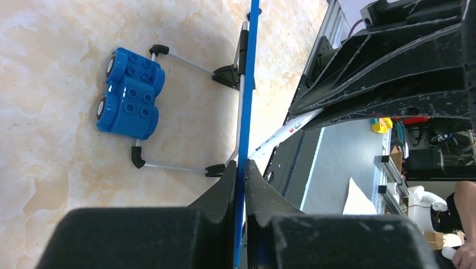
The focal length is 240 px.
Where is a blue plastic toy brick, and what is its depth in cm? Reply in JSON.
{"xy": [128, 111], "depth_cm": 23.6}
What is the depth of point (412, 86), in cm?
14.9
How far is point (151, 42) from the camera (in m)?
0.308
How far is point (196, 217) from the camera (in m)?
0.036
